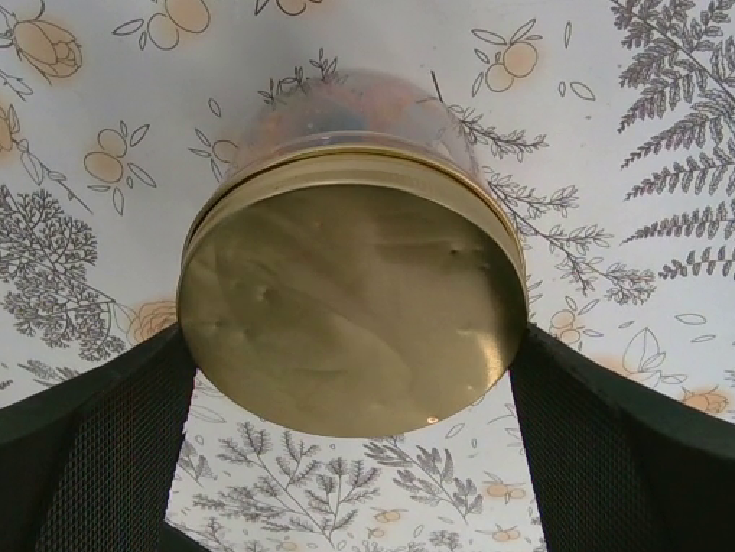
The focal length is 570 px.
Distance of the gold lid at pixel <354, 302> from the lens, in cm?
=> The gold lid at pixel <354, 302> sits 12.7 cm from the camera.
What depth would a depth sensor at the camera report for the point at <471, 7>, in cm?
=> The point at <471, 7> lies at roughly 15.2 cm from the camera.
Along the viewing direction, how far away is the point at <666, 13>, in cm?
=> Measured from the camera, the point at <666, 13> is 15.2 cm away.
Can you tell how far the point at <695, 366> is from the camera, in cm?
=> The z-distance from the camera to the point at <695, 366> is 23.8 cm.
